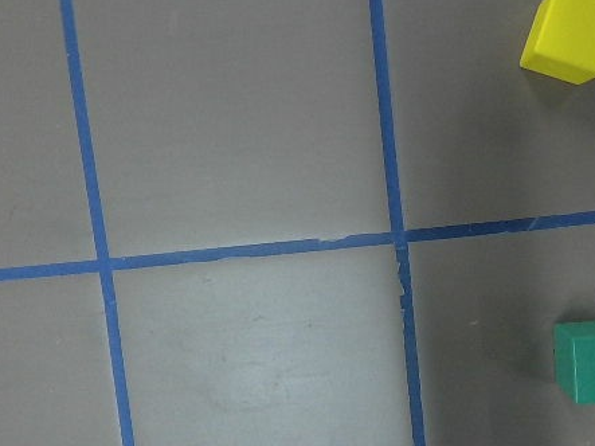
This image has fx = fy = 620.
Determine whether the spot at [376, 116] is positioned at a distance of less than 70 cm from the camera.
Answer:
Yes.
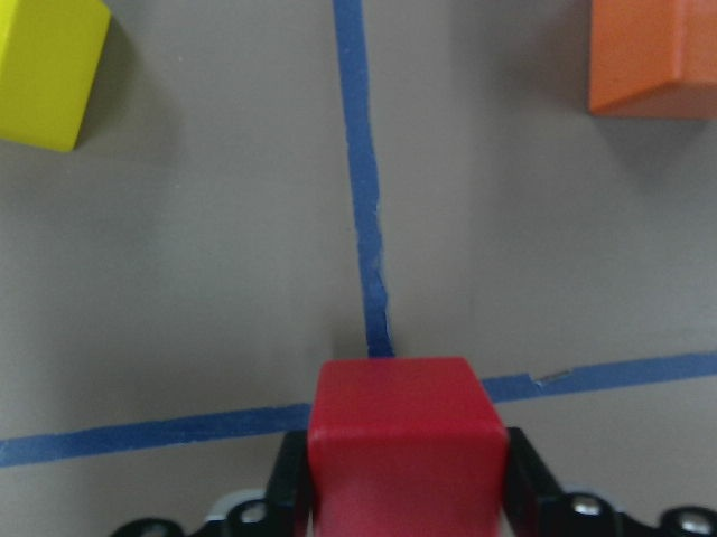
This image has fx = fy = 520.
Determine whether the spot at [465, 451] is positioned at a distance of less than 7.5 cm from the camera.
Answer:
No.
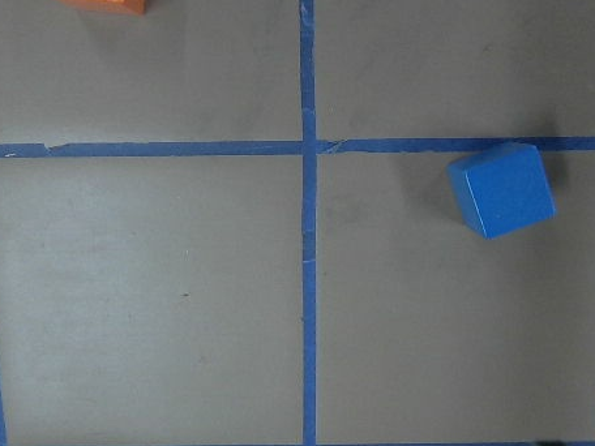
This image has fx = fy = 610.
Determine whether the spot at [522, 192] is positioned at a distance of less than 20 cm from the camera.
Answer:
No.
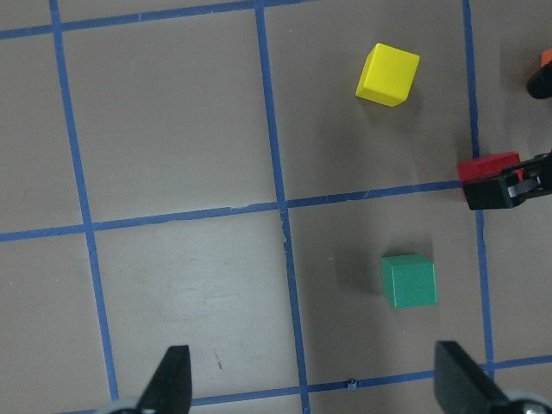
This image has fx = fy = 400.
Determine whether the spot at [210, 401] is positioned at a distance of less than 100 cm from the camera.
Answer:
Yes.
